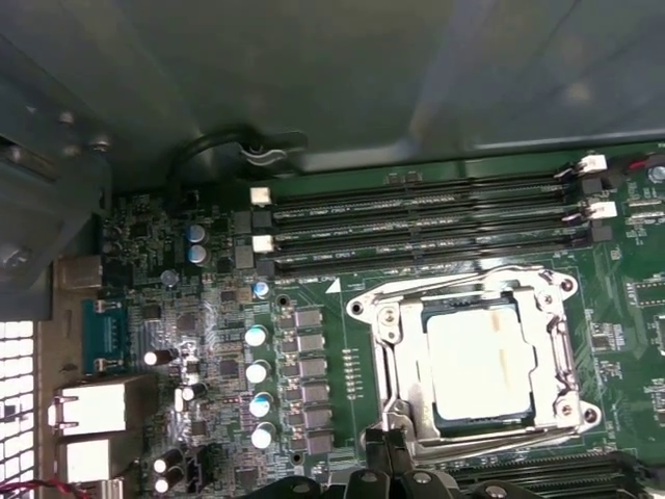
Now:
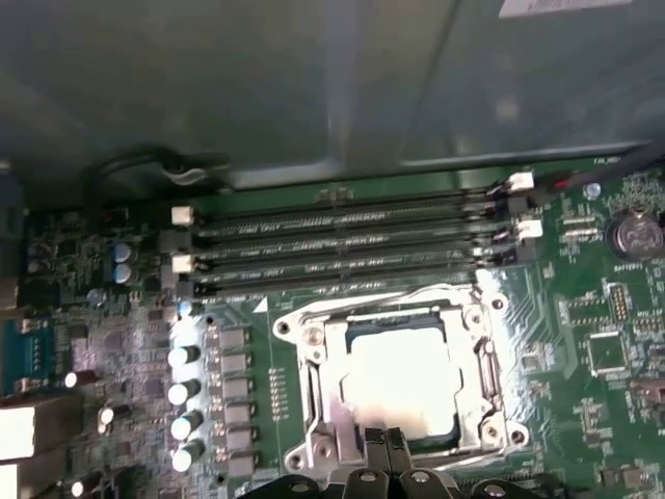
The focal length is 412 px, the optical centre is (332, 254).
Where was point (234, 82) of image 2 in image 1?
[349, 56]
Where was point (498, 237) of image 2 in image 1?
[566, 219]
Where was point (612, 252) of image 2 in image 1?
out of view
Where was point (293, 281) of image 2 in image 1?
[365, 262]
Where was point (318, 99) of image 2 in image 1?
[421, 75]
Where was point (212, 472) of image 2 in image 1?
[288, 451]
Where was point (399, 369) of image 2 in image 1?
[475, 348]
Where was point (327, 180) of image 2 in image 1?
[396, 163]
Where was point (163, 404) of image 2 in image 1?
[238, 384]
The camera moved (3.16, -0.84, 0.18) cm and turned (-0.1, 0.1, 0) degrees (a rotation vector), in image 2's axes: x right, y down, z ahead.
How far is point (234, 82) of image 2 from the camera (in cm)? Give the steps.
Same point in image 1: (349, 56)
Lens distortion: small
With the camera's turn undone = (349, 56) rotated by (0.1, -0.1, 0) degrees = (348, 55)
Disparity in x = 348 - 234 = 114 px
Pixels from centre = 348 - 332 = 16 px
Depth = (focal length × move right - pixels from centre × move ahead) / disparity = (412 × 3.16 - 16 × 0.18) / 114 = (1301.92 - 2.88) / 114 = 1299.04 / 114 = 11.4 cm
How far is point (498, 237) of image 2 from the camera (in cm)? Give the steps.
Same point in image 1: (566, 219)
Lens distortion: small
With the camera's turn undone = (566, 219) rotated by (0.1, -0.1, 0) degrees = (565, 218)
Disparity in x = 565 - 498 = 67 px
Pixels from centre = 565 - 332 = 233 px
Depth = (focal length × move right - pixels from centre × move ahead) / disparity = (412 × 3.16 - 233 × 0.18) / 67 = (1301.92 - 41.94) / 67 = 1259.98 / 67 = 18.8 cm
